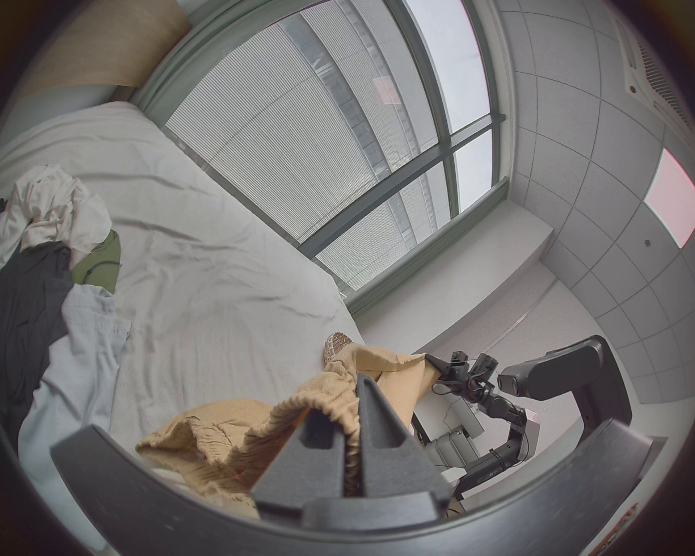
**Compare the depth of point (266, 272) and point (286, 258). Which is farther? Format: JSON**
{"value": "point (286, 258)"}

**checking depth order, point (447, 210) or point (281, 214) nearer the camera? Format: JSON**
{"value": "point (281, 214)"}

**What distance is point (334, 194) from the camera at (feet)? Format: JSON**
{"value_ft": 4.7}

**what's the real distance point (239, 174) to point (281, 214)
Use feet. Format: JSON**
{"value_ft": 1.4}

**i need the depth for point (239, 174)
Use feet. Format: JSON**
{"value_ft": 3.3}

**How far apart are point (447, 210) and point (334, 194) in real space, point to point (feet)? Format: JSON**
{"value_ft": 4.6}

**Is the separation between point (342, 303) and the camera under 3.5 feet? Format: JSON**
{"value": false}

